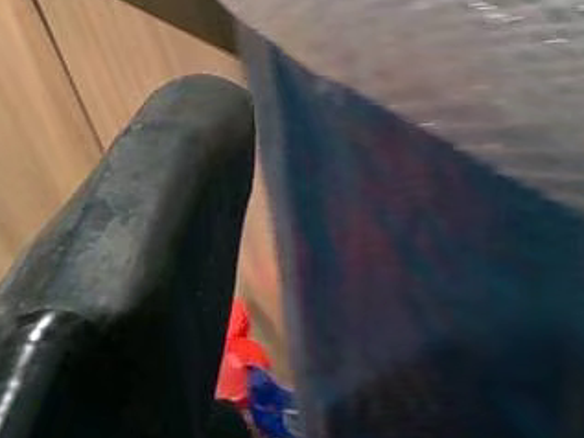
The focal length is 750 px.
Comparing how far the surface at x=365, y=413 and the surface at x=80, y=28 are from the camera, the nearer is the surface at x=365, y=413.
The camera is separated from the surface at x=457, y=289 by twenty-four centimetres.
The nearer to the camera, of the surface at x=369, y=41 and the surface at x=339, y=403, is the surface at x=369, y=41.
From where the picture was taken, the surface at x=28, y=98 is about one hundred thirty-four centimetres away.
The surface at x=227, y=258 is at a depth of eight centimetres.
